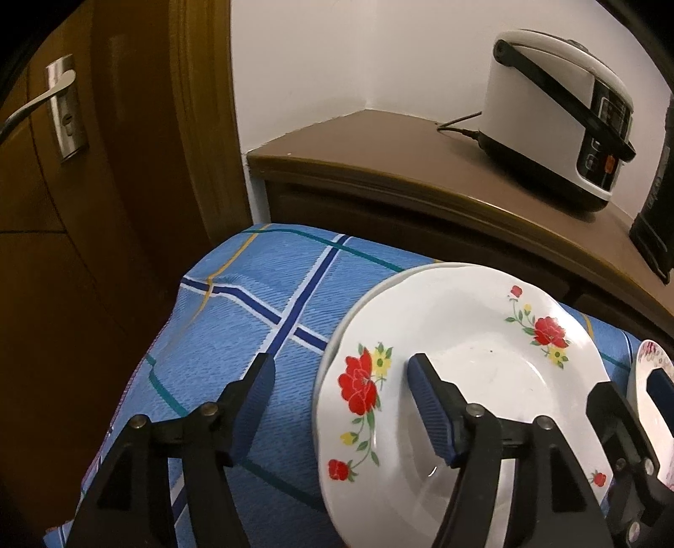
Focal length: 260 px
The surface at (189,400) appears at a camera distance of 112 millimetres.
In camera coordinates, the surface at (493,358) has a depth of 133 millimetres.
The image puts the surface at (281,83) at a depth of 224 millimetres.
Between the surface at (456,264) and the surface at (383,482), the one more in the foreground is the surface at (383,482).
